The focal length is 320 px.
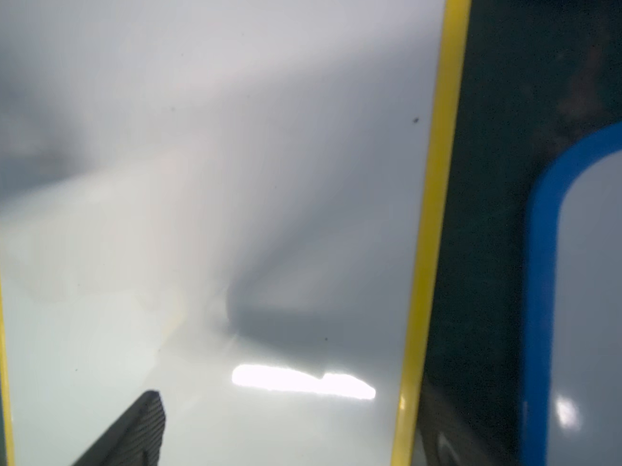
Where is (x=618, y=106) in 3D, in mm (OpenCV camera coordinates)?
(71, -27, 81)

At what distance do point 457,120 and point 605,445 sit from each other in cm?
8.7

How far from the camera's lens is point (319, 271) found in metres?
0.107

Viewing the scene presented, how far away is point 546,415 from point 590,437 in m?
0.011

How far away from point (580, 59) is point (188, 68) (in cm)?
11.0

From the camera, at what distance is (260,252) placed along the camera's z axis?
112mm

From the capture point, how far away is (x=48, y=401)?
15.8 centimetres

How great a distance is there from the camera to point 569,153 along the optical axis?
0.272 feet

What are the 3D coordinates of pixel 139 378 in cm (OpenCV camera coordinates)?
(-7.8, 6.1, 13.7)

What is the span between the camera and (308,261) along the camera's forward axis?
4.22 inches

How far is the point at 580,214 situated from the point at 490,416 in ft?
0.187

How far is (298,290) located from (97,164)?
0.094 metres

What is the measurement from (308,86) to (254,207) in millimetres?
40

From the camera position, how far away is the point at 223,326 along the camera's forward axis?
0.121 metres

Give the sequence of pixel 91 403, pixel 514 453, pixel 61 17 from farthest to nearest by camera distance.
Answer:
pixel 91 403 → pixel 61 17 → pixel 514 453

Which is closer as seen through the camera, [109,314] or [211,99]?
[211,99]

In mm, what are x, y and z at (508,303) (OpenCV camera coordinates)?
(53, 18, 92)

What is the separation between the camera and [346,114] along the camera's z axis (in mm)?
97

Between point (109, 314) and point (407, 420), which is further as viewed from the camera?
point (109, 314)

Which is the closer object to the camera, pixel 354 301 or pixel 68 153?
pixel 354 301

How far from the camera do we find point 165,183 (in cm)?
11.5

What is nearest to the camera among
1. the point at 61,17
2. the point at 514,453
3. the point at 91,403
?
the point at 514,453

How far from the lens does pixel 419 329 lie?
3.92 inches
